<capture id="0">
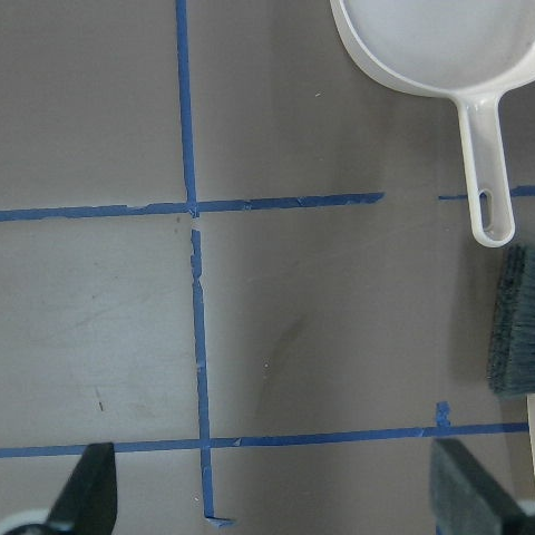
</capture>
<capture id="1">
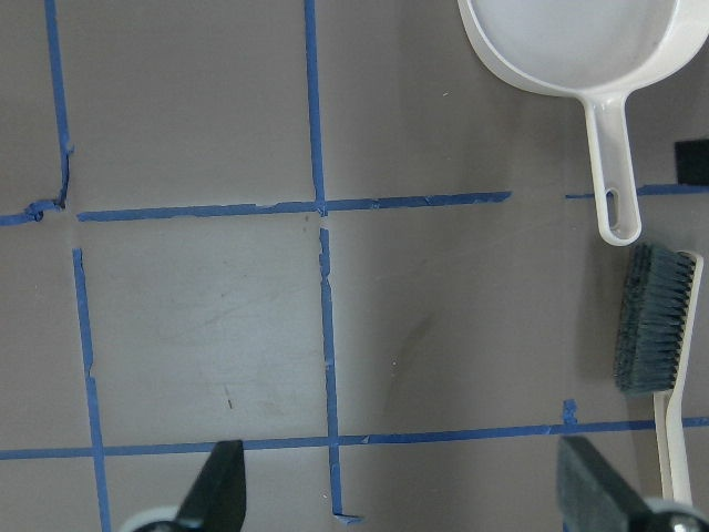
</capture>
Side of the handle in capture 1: right.
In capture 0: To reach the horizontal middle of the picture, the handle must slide left.
